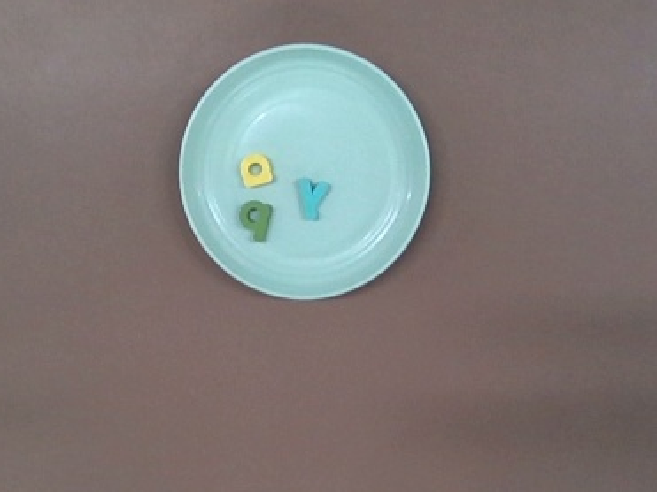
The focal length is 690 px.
Test: the blue plate at column 312, row 107 width greater than 40 cm? Return a boolean.

False

what depth is the blue plate at column 312, row 107 at
(in cm) A rough figure will do.

55 cm

